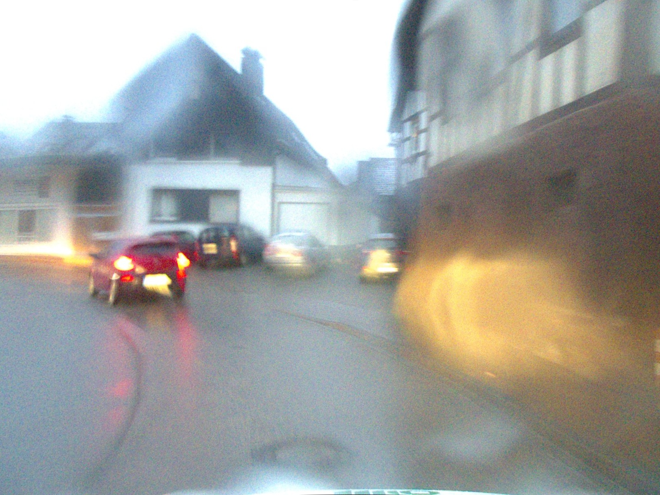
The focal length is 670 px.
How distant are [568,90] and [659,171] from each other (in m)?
1.80

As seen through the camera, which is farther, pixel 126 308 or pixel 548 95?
pixel 126 308

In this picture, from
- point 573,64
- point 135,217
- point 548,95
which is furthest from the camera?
point 135,217

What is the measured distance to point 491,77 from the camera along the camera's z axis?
10.3 metres

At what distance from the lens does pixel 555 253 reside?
7.97m

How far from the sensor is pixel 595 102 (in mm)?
7130

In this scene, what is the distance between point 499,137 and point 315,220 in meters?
19.3

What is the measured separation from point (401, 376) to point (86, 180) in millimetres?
27417

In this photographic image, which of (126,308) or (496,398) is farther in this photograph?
(126,308)

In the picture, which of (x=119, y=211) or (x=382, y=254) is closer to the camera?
(x=382, y=254)

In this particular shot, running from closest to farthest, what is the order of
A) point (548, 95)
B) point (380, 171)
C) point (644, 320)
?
point (644, 320) → point (548, 95) → point (380, 171)

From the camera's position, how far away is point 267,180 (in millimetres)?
28992

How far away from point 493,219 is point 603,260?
306 cm

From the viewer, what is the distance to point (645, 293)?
20.5 ft

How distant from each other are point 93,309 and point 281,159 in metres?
16.5

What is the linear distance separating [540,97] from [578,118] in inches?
41.0

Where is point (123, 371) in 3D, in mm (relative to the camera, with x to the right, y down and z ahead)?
(-2462, 1410, 8057)

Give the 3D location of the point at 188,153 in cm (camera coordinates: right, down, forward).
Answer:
(-622, -395, 2957)

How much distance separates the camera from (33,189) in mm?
33584

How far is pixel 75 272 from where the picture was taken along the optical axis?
31.8 m

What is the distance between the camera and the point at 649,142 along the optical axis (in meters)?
6.28

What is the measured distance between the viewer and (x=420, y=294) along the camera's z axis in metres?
13.0

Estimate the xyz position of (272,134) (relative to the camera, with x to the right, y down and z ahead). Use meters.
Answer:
(-2.48, -4.62, 28.65)
